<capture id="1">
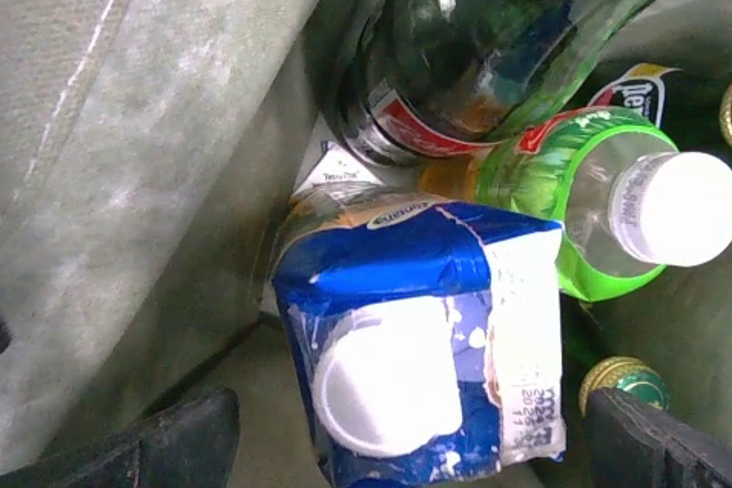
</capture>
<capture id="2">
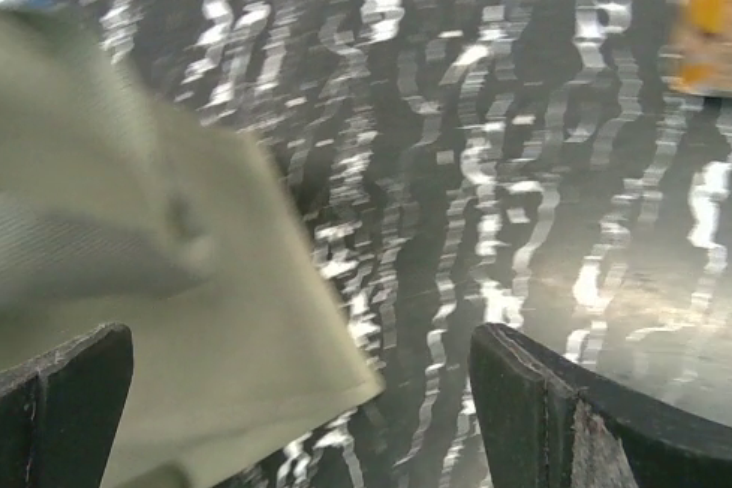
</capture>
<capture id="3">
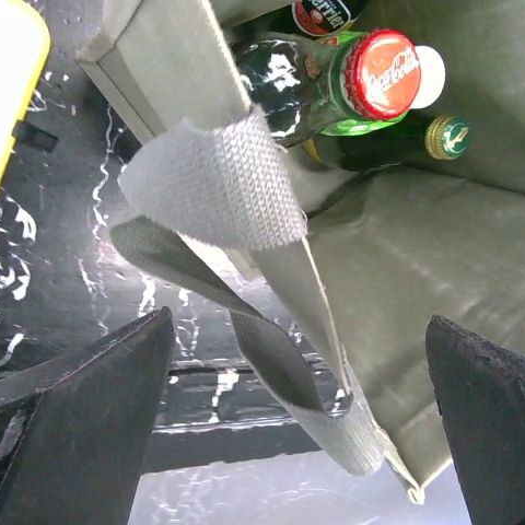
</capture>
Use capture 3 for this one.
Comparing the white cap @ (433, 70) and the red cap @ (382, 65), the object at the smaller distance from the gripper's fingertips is the red cap.
